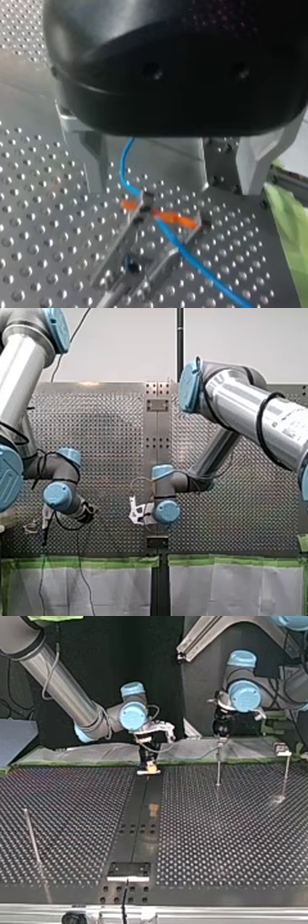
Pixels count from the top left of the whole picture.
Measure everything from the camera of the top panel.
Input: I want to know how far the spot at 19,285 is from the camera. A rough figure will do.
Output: 28 cm
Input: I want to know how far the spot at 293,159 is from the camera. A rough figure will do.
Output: 61 cm
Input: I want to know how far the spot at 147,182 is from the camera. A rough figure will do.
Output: 42 cm
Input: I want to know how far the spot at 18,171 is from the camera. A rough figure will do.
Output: 35 cm
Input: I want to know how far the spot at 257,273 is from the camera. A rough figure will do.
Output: 39 cm
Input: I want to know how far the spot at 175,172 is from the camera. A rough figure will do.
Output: 46 cm
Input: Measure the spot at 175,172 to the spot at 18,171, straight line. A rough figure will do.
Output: 18 cm
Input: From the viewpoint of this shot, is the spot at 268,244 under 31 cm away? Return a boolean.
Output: false
